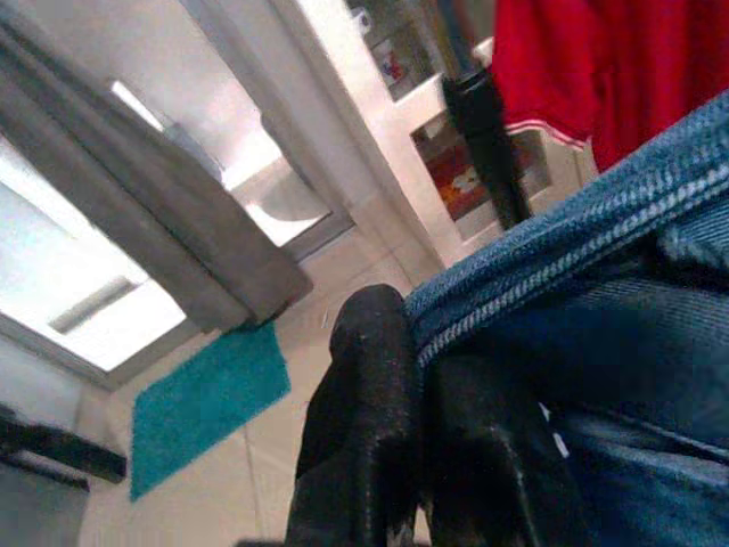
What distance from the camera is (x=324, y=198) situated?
49.68 inches

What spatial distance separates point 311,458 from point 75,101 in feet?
3.289

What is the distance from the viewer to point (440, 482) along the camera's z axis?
64 millimetres

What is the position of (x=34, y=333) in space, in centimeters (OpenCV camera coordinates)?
(-89.4, 15.8, 120.5)

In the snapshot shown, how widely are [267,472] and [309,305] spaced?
423 mm

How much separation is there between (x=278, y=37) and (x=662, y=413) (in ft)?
3.529

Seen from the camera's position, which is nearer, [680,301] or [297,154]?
[680,301]

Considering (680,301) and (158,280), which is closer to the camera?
(680,301)

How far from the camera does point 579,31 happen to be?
0.361 m

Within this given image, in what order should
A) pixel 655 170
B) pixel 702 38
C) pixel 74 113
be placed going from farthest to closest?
1. pixel 74 113
2. pixel 702 38
3. pixel 655 170

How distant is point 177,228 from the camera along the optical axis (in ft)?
3.243

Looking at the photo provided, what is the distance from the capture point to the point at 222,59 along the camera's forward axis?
1028mm

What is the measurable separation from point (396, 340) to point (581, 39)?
0.395 meters

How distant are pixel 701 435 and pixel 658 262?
29 millimetres

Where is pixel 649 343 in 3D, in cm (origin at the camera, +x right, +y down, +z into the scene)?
(4.3, 1.1, 7.0)

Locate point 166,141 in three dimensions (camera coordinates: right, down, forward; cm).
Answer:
(-41.3, -27.1, 92.4)

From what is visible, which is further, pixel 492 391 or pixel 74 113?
pixel 74 113

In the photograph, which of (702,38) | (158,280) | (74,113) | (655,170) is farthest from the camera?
(158,280)

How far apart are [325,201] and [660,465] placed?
1228 mm

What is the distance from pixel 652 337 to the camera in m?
0.070

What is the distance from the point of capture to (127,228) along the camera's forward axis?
945 millimetres

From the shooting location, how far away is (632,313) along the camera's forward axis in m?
0.071

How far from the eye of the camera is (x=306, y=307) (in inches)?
48.24
